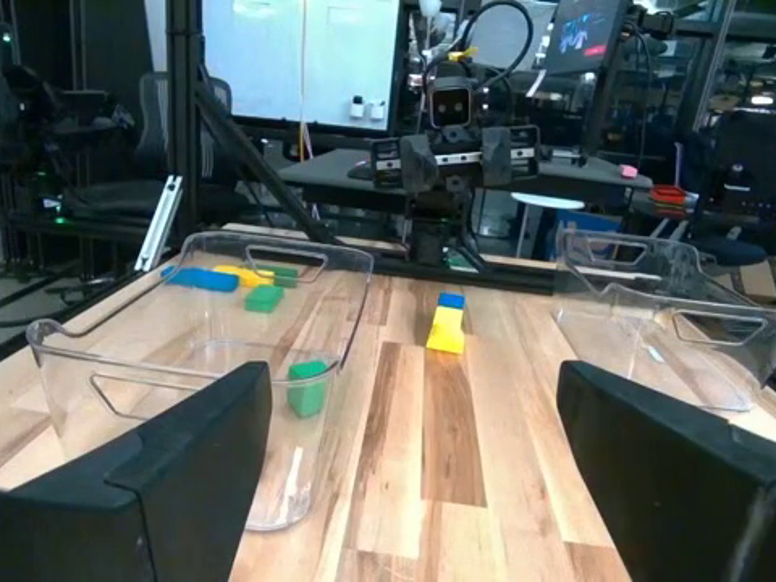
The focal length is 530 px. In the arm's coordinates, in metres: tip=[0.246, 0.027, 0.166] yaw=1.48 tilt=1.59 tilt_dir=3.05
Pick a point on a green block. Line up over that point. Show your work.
Green block: at (306, 406)
Going straight down, the gripper lands: below the image
Error right in the image ≈ -0.043 m
Error up in the image ≈ 0.248 m
Image right, in the arm's axes = (cos(yaw), sin(yaw)) = (cos(1.48), sin(1.48)) = (0.091, 0.996)
Image up, in the arm's axes = (-sin(yaw), cos(yaw)) = (-0.996, 0.091)
Move = error right × image right + error up × image up = -0.043 × (0.091, 0.996) + 0.248 × (-0.996, 0.091) = (-0.251, -0.020) m
Target = tip + move = (0.246, 0.027) + (-0.251, -0.020) = (-0.005, 0.007) m
Distance to move = √((-0.251)² + (-0.020)²) = 0.252 m
Lined up before moving (within 0.02 m)? 0.252 ≥ 0.02, so no
